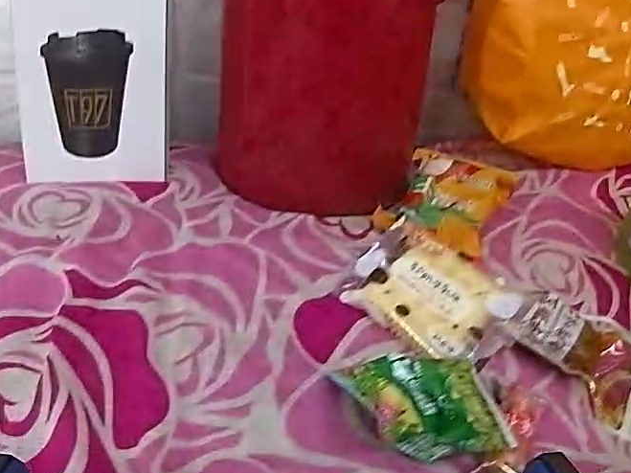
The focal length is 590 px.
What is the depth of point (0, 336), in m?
0.26
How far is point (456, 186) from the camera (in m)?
0.35
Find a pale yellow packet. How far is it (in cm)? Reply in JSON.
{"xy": [428, 300], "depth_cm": 28.3}
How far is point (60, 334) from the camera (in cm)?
25.9
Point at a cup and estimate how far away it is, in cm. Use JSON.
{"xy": [95, 75], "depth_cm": 32.5}
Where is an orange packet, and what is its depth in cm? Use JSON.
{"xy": [452, 194], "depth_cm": 34.2}
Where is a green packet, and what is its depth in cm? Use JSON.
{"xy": [423, 405], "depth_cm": 22.6}
